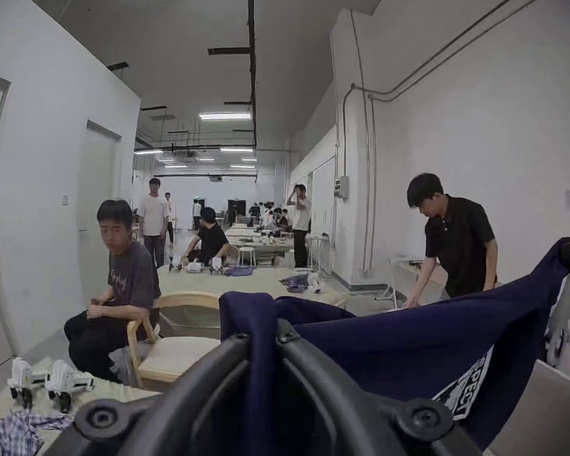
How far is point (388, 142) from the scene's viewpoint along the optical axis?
335.0 cm

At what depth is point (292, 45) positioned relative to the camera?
4280mm

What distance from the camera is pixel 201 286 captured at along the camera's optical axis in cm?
206.7

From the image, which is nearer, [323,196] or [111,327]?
[111,327]

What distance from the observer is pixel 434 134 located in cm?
239.5

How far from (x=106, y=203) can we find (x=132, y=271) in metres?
0.39

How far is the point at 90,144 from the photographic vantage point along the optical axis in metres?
1.97

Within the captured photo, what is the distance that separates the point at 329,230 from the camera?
4.66 m

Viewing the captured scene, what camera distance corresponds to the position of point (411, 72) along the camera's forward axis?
2.54 metres

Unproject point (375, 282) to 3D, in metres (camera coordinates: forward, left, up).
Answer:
(3.581, -1.514, -0.892)

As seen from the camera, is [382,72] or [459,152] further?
[382,72]

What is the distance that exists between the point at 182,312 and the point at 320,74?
20.736 ft

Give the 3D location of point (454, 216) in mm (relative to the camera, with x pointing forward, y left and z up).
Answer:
(1310, -1165, 78)

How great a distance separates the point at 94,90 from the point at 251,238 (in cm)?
450.5

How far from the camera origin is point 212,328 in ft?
5.48

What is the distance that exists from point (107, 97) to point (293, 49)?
4.32 m

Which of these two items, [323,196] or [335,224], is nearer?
[335,224]

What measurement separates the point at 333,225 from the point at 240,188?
3.45 m

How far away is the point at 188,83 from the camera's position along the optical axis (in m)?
5.50

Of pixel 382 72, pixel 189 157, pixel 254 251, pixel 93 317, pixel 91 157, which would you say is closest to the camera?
pixel 93 317

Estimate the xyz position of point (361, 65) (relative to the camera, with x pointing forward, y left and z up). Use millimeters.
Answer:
(3244, -1400, 2810)

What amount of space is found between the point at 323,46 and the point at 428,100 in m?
3.34

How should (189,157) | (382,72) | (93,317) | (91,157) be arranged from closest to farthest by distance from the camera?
(93,317)
(91,157)
(382,72)
(189,157)
